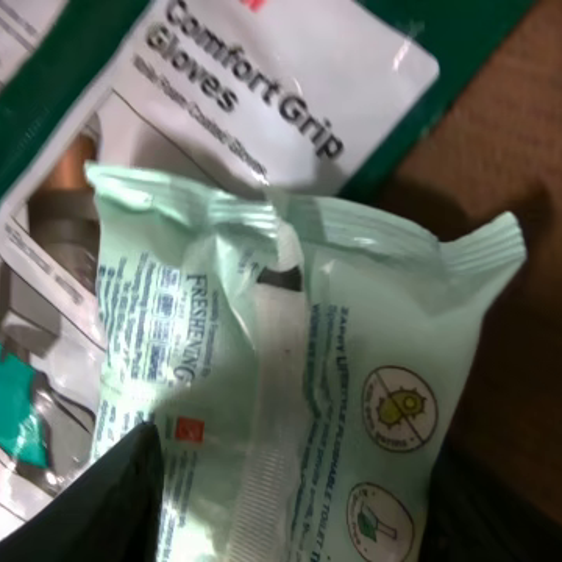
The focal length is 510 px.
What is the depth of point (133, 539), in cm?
7.6
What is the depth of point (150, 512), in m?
0.084
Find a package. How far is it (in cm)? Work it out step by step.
Pixel: (291, 309)
Endpoints: (106, 359), (456, 401)
Size in the image = √((456 − 106)² + (401 − 359)²) = 353 px
True size ≈ 6.3 cm
Distance from the camera = focal length × true size / size in the image = 510 × 6.3 / 353 = 9.1 cm
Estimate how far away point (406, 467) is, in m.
0.078
